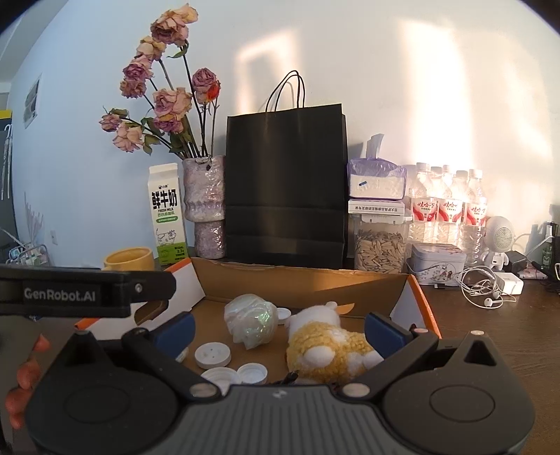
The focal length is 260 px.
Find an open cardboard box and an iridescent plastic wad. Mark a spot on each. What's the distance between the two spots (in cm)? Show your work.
Open cardboard box: at (301, 280), depth ≈ 35.2 cm
Iridescent plastic wad: at (251, 324), depth ≈ 27.0 cm
Difference in the image plane ≈ 7.1 cm
Depth difference = 35.2 − 27.0 = 8.2 cm
Straight-line distance = √(difference in the image plane² + depth difference²) = √(7.1² + 8.2²) = 10.8 cm
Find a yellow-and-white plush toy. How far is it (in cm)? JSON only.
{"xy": [327, 347], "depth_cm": 20.4}
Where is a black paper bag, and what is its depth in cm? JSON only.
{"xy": [285, 189], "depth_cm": 50.4}
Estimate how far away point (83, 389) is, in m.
0.044
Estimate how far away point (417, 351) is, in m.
0.072
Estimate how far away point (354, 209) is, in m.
0.421
